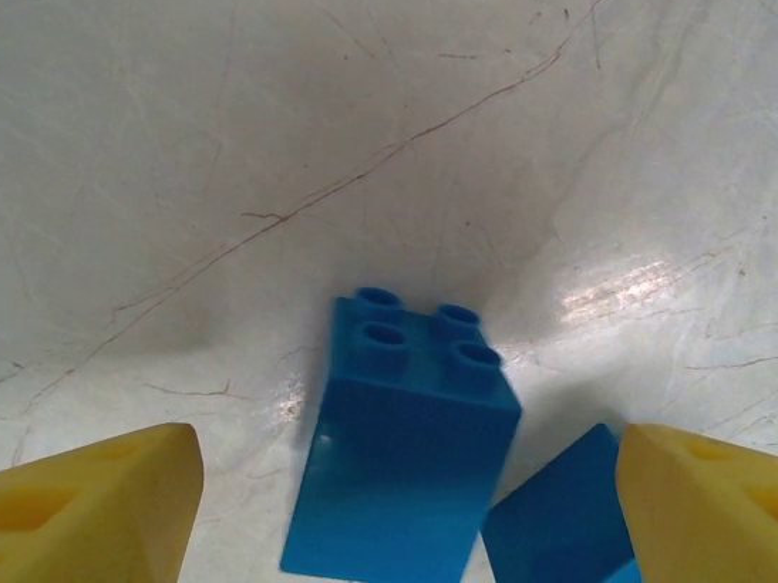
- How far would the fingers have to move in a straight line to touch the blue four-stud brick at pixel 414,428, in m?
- 0.007 m
